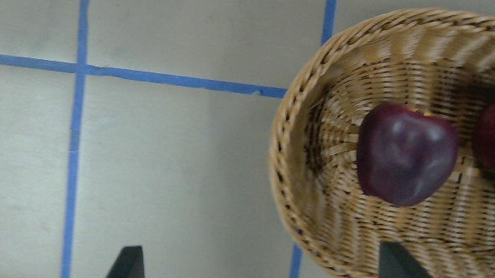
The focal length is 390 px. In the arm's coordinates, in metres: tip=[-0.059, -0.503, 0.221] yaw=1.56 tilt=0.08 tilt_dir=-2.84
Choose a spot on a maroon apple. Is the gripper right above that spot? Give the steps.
Maroon apple: at (407, 148)
Going straight down, the gripper lands at: (250, 166)
Offset right in the picture ≈ 0.123 m
Offset up in the picture ≈ 0.025 m
Picture right, in the arm's axes = (cos(yaw), sin(yaw)) = (cos(1.56), sin(1.56)) = (0.011, 1.000)
Picture up, in the arm's axes = (-sin(yaw), cos(yaw)) = (-1.000, 0.011)
Move = offset right · picture right + offset up · picture up = 0.123 · (0.011, 1.000) + 0.025 · (-1.000, 0.011) = (-0.024, 0.123) m
New position = tip + move = (-0.059, -0.503) + (-0.024, 0.123) = (-0.083, -0.380) m
Length of the move = √((-0.024)² + 0.123²) = 0.125 m
Lined up (within 0.02 m)? 0.125 ≥ 0.02, so no
